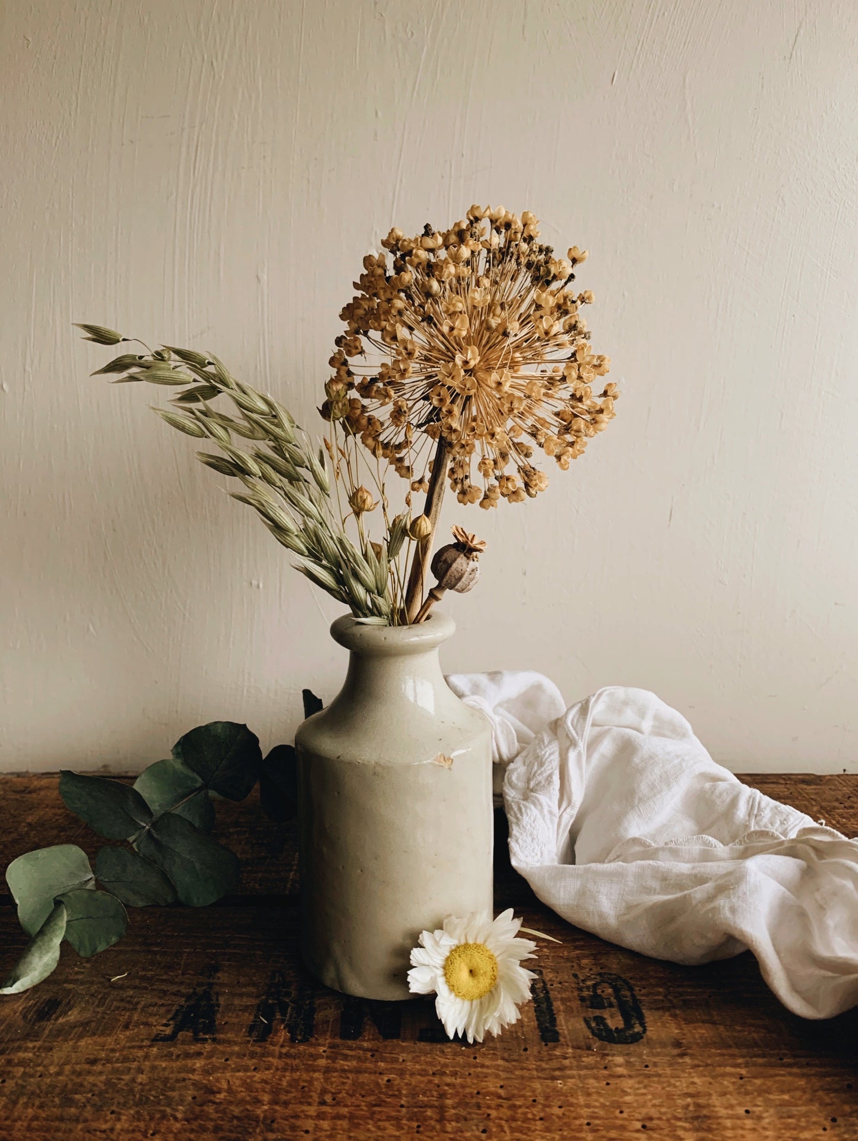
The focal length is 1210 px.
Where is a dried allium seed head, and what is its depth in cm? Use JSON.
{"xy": [470, 356], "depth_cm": 46.8}
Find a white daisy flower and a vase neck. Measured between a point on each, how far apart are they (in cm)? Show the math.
White daisy flower: at (474, 972), depth ~ 45.2 cm
Vase neck: at (395, 666), depth ~ 46.7 cm
Gap across the image ~ 11.7 cm
Depth gap = 46.7 - 45.2 = 1.5 cm
Total distance = sqrt(gap across the image**2 + depth gap**2) = sqrt(11.7**2 + 1.5**2) = 11.8 cm
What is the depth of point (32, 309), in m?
0.626
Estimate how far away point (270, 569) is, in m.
0.649
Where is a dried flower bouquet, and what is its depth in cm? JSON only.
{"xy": [407, 411], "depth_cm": 50.0}
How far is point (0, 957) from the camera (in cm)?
48.3
